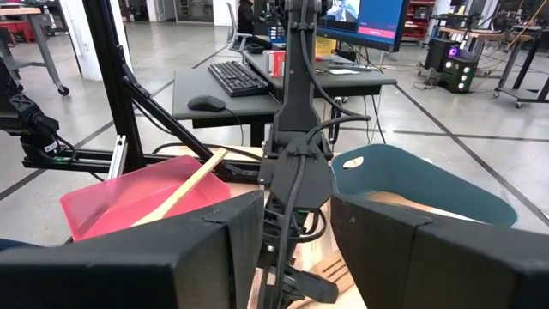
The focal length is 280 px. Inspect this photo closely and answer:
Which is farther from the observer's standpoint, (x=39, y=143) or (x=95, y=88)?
(x=95, y=88)

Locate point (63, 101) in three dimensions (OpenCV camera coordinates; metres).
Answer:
(-2.574, -0.647, 3.342)

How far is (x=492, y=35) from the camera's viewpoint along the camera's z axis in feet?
12.420

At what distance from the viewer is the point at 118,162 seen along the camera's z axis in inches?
23.62

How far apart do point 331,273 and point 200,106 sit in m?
0.628

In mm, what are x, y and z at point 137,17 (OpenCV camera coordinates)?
(-2912, -2917, 5847)

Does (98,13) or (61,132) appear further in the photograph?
(61,132)

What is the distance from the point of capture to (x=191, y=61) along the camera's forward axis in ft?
15.289

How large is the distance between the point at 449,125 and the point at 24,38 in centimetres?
628.5

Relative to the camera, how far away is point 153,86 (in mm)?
3624

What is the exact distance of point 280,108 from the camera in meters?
0.382

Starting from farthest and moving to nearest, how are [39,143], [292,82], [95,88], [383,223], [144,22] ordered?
1. [144,22]
2. [95,88]
3. [39,143]
4. [292,82]
5. [383,223]

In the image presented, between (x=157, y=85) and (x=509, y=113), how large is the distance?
4.683m

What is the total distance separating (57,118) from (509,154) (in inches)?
181.03

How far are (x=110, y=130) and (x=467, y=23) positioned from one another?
5185 mm

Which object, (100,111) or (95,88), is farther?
(95,88)

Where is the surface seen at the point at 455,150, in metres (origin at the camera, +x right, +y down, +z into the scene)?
(1.759, -0.042, 2.687)

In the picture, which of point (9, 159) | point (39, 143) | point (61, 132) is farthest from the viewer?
point (61, 132)

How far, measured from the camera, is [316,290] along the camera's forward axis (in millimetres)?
281

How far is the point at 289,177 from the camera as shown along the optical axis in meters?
0.283

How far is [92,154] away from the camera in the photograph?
711 millimetres

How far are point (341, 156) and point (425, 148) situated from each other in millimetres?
2530

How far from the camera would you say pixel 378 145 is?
593 mm
